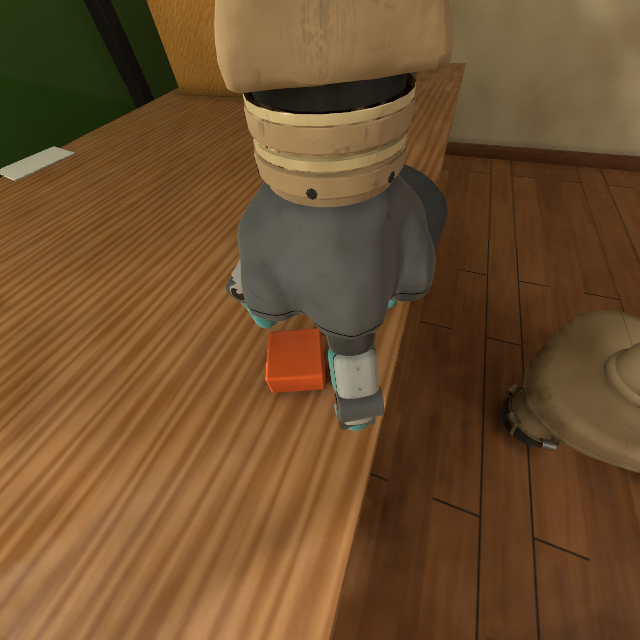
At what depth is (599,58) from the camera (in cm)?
160.7

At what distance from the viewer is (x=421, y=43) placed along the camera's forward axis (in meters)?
0.070

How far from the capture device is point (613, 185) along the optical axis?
1.683 metres

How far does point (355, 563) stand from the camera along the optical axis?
2.412 feet

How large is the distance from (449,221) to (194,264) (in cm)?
158.8

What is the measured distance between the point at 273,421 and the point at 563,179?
2408 millimetres

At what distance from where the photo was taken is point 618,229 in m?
1.446

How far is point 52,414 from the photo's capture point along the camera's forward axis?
254 mm

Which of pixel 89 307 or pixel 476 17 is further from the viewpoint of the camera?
pixel 476 17

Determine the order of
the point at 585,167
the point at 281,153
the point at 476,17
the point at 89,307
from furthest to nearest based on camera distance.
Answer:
the point at 585,167 > the point at 476,17 > the point at 89,307 > the point at 281,153

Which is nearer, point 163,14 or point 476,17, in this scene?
point 163,14

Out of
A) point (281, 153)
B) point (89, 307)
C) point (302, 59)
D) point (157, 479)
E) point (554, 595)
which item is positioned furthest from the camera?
point (554, 595)

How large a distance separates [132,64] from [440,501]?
174.0 cm

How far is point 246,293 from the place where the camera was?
0.131 metres

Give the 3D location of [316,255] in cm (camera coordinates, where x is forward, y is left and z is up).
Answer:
(10.8, 0.1, 2.5)

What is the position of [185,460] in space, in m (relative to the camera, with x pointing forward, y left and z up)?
(0.224, 0.109, -0.114)

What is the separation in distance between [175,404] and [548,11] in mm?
2628

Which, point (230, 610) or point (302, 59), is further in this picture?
point (230, 610)

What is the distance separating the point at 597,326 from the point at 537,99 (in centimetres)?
188.9

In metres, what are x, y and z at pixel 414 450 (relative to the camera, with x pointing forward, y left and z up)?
(0.887, -0.304, -0.419)

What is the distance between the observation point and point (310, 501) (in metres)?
0.202

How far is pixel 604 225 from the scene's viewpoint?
1.472 metres

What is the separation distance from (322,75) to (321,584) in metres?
0.253
